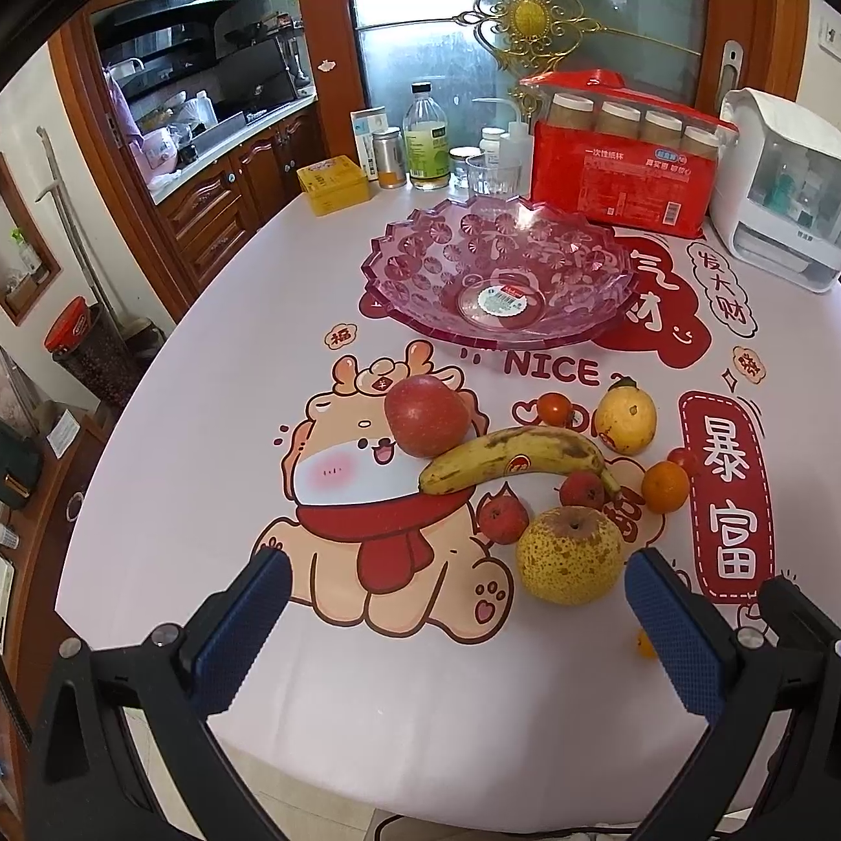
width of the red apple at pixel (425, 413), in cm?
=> 5.5 cm
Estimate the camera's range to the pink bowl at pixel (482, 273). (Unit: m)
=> 0.446 m
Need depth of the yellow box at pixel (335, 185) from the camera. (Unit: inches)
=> 21.3 in
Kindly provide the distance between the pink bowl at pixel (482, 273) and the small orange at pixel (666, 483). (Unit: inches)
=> 12.5 in
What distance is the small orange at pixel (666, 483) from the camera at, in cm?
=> 26.9 cm
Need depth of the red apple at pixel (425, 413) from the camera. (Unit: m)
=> 0.279 m
